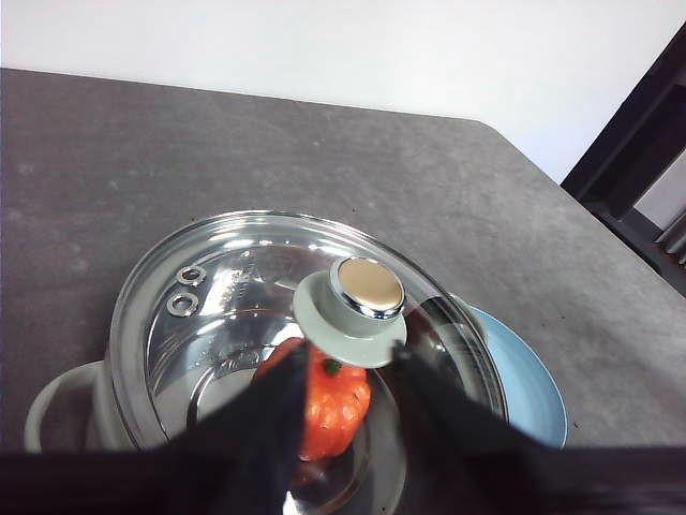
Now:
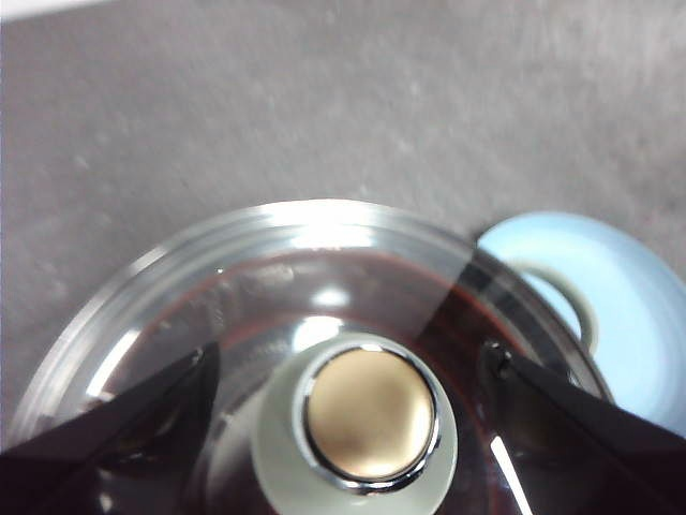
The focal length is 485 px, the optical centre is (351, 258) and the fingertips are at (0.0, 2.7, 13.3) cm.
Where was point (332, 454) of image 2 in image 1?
[352, 293]
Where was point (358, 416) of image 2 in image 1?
[365, 283]
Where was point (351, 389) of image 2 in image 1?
[361, 272]
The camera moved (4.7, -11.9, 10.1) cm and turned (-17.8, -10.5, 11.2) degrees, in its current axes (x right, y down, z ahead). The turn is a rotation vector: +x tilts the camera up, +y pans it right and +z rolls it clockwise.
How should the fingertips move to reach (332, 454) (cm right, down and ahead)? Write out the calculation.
Same point in image 1: (352, 293)
Lens distortion: small
Without the rotation = (352, 293) rotated by (17.8, 10.5, -11.2) degrees = (435, 130)
Shift in y = 130 - 454 = -324 px
Pixels from centre = 130 - 258 = -128 px
Depth = (focal length * move down - pixels from centre * move ahead) / shift = (485 * (-11.9) - (-128) * 10.1) / (-324) = (-5771.5 - (-1292.8)) / (-324) = -4478.7 / (-324) = 13.8 cm
Right of the camera = (x - centre x) * depth / focal length = (332 - 351) * 13.8 / 485 = -0.5 cm
Down from the camera = (y - centre y) * depth / focal length = (454 - 258) * 13.8 / 485 = 5.6 cm
From the fingertips = (right, down, depth) - fingertips = (-0.5, 5.6, 13.8) - (0.0, 2.7, 13.3) = (-0.5, 2.9, 0.5) cm
If I closed now, would that point be between the fingertips? no
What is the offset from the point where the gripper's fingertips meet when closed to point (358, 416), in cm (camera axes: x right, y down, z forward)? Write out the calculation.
Same point in image 1: (365, 283)
Lens distortion: small
Without the rotation = (365, 283) rotated by (17.8, 10.5, -11.2) degrees = (447, 116)
Shift in y = 116 - 416 = -300 px
Pixels from centre = 116 - 258 = -142 px
Depth = (focal length * move down - pixels from centre * move ahead) / shift = (485 * (-11.9) - (-142) * 10.1) / (-300) = (-5771.5 - (-1434.2)) / (-300) = -4337.3 / (-300) = 14.5 cm
Right of the camera = (x - centre x) * depth / focal length = (358 - 351) * 14.5 / 485 = 0.2 cm
Down from the camera = (y - centre y) * depth / focal length = (416 - 258) * 14.5 / 485 = 4.7 cm
From the fingertips = (right, down, depth) - fingertips = (0.2, 4.7, 14.5) - (0.0, 2.7, 13.3) = (0.2, 2.0, 1.2) cm
If I closed now, would that point be between the fingertips? no
